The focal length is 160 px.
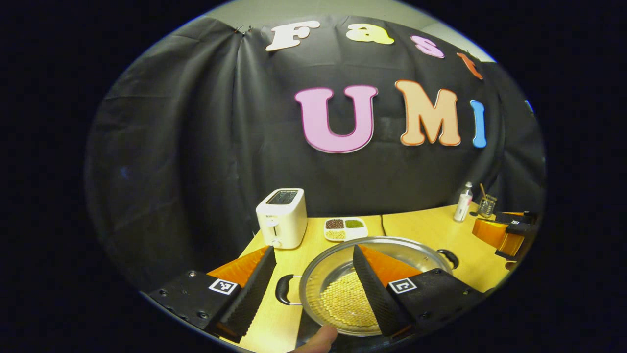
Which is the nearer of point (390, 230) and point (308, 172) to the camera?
point (390, 230)

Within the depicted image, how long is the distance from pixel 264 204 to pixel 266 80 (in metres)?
0.604

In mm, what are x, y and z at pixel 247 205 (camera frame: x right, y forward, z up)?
(-313, 682, -141)

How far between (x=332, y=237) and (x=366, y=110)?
556 mm

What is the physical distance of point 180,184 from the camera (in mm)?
358

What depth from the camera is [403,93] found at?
18.75 inches

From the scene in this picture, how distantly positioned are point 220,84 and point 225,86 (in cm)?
3.4

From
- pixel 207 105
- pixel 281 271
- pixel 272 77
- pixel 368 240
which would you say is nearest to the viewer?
pixel 368 240

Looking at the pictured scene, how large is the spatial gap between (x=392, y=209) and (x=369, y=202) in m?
0.127

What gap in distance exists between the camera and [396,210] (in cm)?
65.5

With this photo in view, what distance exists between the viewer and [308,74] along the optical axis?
1.721ft

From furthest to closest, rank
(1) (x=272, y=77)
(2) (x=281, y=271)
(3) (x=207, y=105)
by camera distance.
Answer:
(1) (x=272, y=77) > (3) (x=207, y=105) > (2) (x=281, y=271)

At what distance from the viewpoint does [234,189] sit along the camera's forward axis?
2.117 ft

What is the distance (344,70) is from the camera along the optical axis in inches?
19.55

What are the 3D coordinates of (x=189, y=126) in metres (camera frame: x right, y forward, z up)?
(-0.423, 0.379, 0.203)

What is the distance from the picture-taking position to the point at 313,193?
27.16 inches

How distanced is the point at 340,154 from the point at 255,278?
58.8cm

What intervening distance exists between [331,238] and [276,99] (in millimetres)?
665

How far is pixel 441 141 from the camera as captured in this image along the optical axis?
1.669 feet

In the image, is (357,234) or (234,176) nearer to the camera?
(357,234)

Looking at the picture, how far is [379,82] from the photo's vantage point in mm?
488

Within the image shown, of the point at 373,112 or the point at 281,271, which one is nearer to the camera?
the point at 281,271

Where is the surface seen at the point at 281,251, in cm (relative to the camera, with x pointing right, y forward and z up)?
(-10.4, 45.7, -27.0)
